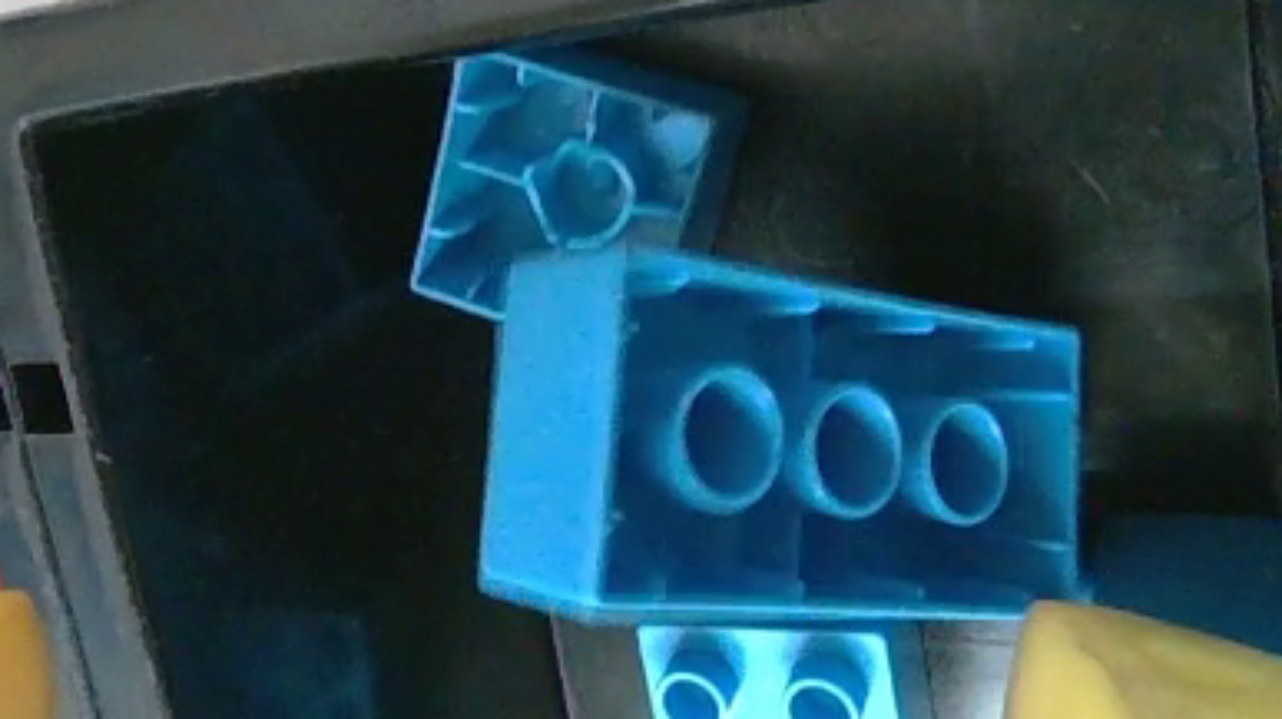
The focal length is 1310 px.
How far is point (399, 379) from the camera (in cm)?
16.2
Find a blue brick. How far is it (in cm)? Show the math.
Position in the image: (786, 462)
Edges: (491, 422), (1081, 473)
Apparent size = √((1081 − 491)² + (473 − 422)²) = 592 px
Physical size ≈ 6.2 cm
Distance = focal length × physical size / apparent size = 1310 × 6.2 / 592 = 13.7 cm
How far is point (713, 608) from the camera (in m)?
0.12
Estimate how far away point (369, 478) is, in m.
0.15
